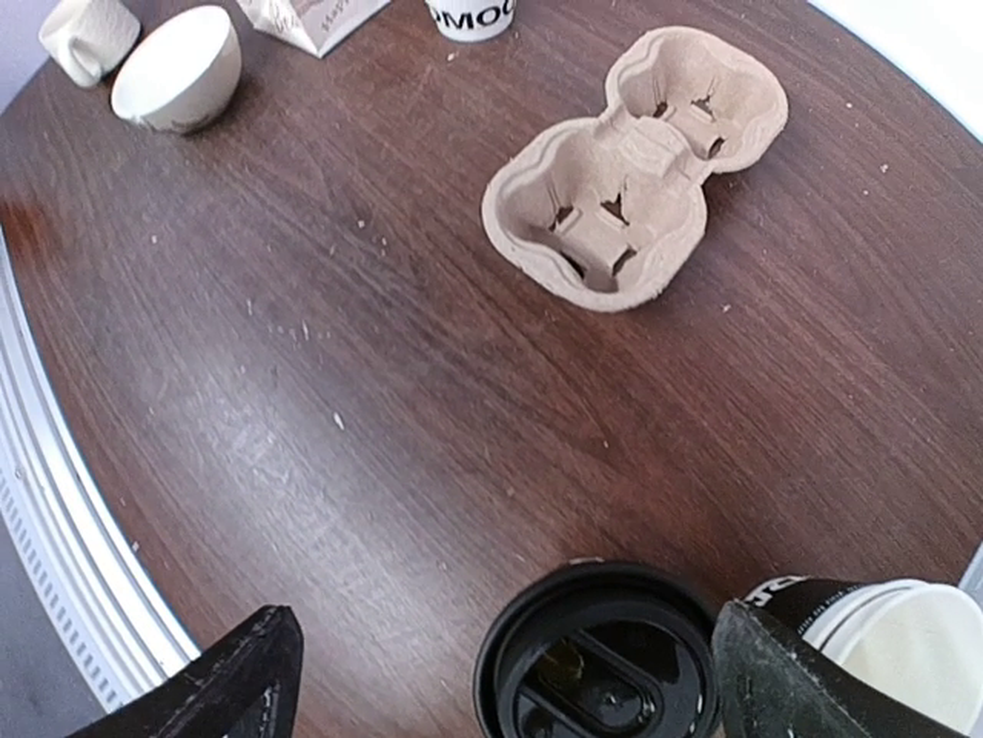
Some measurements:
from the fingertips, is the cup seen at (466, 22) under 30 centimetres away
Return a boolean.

False

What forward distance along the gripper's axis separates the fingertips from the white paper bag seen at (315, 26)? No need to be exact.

Roughly 35 centimetres.

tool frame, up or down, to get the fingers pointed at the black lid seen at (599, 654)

Go down.

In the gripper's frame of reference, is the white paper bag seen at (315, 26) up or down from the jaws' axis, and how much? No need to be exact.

Go 20 centimetres up.

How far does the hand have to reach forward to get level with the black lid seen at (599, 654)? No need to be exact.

About 3 centimetres along the axis.

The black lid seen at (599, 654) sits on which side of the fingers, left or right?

Right for the black lid seen at (599, 654).

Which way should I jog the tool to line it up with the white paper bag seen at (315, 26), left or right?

Left!

